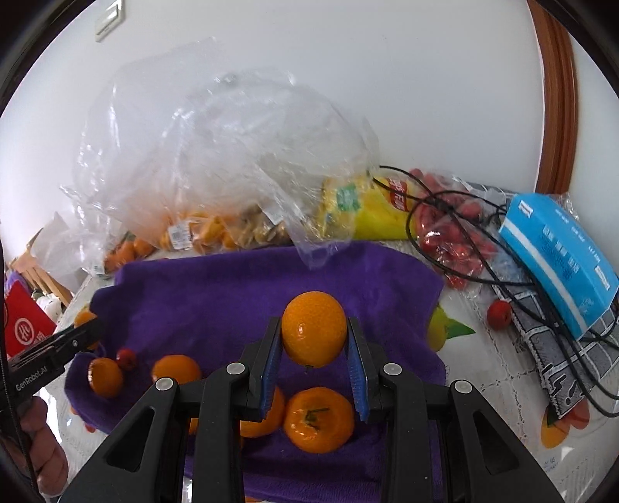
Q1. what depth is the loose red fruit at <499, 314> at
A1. ~15.7 centimetres

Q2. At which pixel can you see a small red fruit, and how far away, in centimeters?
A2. <126, 358>, 16.8 centimetres

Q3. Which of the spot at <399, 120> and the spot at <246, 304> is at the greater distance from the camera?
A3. the spot at <399, 120>

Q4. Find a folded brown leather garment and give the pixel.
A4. no folded brown leather garment in this image

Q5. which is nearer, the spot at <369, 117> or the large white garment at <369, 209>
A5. not in frame

